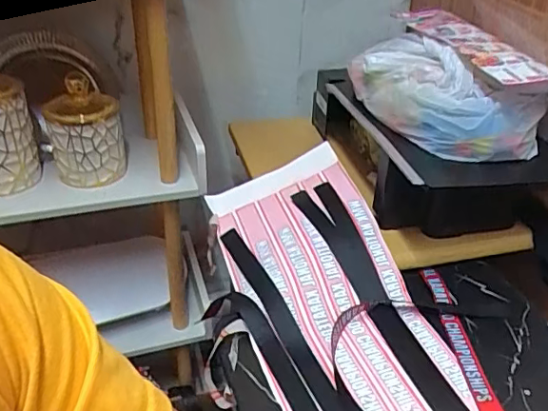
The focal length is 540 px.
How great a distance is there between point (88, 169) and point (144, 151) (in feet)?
0.583

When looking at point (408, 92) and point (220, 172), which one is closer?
point (408, 92)

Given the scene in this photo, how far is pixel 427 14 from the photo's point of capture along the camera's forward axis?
1.031m

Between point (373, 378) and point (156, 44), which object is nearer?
point (373, 378)

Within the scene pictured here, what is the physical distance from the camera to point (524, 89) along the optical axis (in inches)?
26.99

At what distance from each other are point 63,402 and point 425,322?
0.483 metres

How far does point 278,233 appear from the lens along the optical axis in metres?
0.760

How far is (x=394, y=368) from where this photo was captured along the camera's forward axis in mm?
593

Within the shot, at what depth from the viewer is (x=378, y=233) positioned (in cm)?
74.3

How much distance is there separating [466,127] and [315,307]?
299mm

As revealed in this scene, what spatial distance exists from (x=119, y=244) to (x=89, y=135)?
1.018 feet

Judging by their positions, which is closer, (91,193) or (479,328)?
(479,328)

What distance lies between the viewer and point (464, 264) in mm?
736

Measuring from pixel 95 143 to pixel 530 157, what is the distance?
2.081 ft

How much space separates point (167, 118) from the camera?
0.838 metres

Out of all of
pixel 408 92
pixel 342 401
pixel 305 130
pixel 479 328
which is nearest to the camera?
pixel 342 401

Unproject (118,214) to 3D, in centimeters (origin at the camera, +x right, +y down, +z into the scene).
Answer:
(-30.0, 1.8, 106.8)

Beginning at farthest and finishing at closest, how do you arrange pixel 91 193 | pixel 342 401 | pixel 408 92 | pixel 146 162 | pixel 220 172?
1. pixel 220 172
2. pixel 146 162
3. pixel 91 193
4. pixel 408 92
5. pixel 342 401

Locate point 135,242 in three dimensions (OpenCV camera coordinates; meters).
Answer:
(-0.273, 0.072, 1.088)

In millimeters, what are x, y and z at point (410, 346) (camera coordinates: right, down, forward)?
(160, 165, 622)

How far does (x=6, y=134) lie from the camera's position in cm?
82.3

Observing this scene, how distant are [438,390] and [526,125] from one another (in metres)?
0.348

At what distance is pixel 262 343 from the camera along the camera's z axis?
61.8 centimetres
